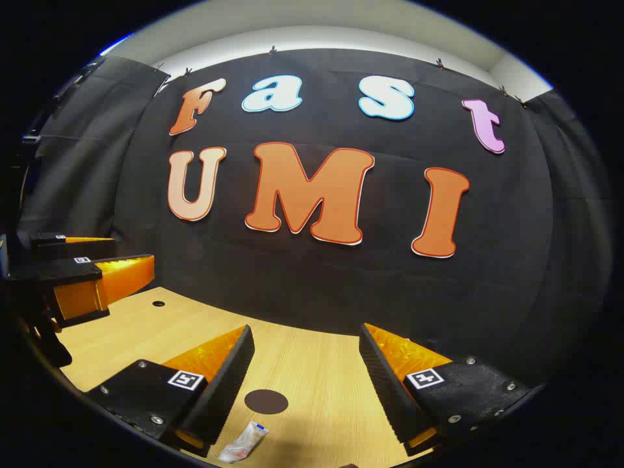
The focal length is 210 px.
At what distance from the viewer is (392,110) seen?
51.3 centimetres

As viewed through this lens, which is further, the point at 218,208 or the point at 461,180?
the point at 218,208

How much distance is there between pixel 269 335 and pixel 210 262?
1.169 feet

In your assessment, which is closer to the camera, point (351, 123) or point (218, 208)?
point (351, 123)

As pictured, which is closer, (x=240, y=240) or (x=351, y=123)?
(x=351, y=123)

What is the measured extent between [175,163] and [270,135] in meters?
0.418

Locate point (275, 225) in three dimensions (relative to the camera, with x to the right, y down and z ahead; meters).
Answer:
(-0.111, -0.030, 0.624)

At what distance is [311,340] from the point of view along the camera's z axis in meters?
0.573

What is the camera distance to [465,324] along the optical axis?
20.53 inches

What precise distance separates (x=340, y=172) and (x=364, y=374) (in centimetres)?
62.3

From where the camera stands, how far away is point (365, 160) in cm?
54.9

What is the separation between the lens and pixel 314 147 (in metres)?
0.572

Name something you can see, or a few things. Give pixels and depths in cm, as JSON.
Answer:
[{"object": "desk", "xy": [314, 364], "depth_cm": 44.6}]

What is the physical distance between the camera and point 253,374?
0.369 m

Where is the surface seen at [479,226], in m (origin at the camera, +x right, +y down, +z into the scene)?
(0.519, -0.032, 0.491)

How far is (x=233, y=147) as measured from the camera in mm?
618

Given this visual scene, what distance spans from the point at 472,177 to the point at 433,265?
34.0 cm

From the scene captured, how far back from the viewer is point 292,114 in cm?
57.2
